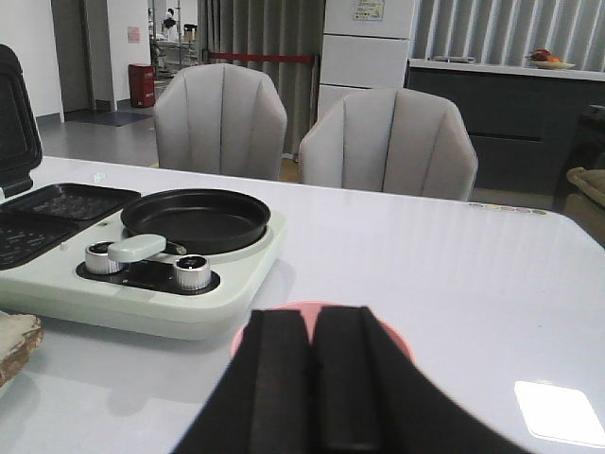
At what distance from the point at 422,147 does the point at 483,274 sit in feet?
2.440

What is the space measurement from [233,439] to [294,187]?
83.7 centimetres

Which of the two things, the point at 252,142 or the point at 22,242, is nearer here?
the point at 22,242

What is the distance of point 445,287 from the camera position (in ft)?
1.861

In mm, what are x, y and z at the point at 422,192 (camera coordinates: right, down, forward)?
(339, -66, 1295)

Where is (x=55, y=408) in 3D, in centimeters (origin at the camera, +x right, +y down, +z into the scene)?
(-18.1, 14.2, 34.7)

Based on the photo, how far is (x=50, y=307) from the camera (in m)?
0.410

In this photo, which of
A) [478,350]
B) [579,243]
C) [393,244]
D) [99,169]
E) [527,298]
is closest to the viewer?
[478,350]

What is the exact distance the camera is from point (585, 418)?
0.374m

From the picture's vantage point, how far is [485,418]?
1.208 feet

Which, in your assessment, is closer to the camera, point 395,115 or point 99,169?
point 99,169

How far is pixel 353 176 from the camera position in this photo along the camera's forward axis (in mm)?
1352

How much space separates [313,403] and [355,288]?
1.539 feet

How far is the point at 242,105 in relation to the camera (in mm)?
1779

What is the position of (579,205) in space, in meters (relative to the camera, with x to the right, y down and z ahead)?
(0.893, -0.033, 1.504)

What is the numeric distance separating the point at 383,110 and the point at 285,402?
1329mm

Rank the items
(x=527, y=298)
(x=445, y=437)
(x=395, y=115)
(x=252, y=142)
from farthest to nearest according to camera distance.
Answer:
(x=252, y=142)
(x=395, y=115)
(x=527, y=298)
(x=445, y=437)

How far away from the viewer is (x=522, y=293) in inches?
22.23

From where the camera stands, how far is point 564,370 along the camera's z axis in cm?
43.1

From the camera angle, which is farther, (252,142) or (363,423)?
(252,142)

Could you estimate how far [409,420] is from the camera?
71mm

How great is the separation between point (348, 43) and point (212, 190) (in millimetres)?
2790

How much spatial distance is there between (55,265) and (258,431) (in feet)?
1.373
